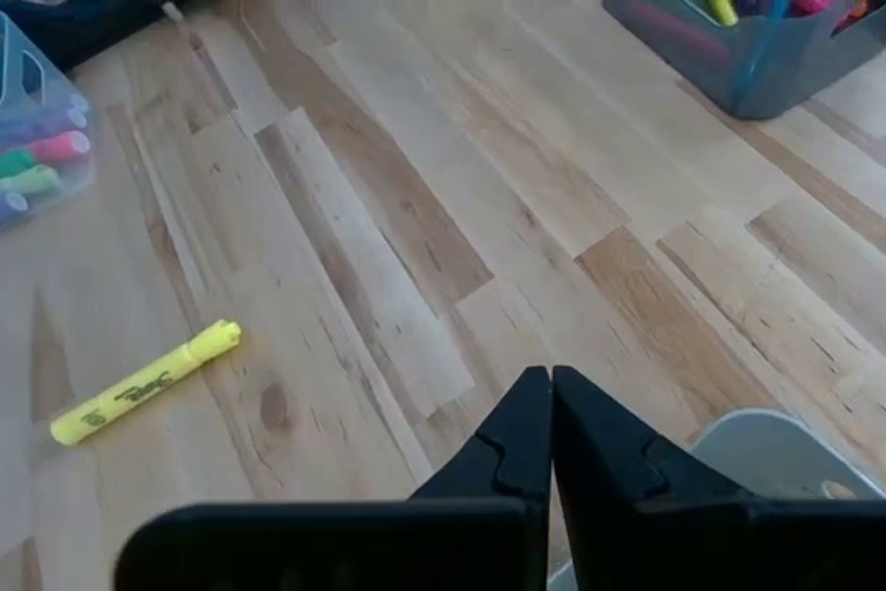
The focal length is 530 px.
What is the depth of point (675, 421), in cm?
26.9
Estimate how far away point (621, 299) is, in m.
0.303
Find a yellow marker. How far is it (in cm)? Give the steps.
Pixel: (123, 396)
Edge pixels: (54, 438), (238, 327)
Size in pixels = sqrt((238 - 54)^2 + (438 - 327)^2) = 215 px
Real size: about 12.5 cm
Depth = focal length * real size / size in pixels = 530 * 12.5 / 215 = 30.8 cm
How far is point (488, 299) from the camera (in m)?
0.319
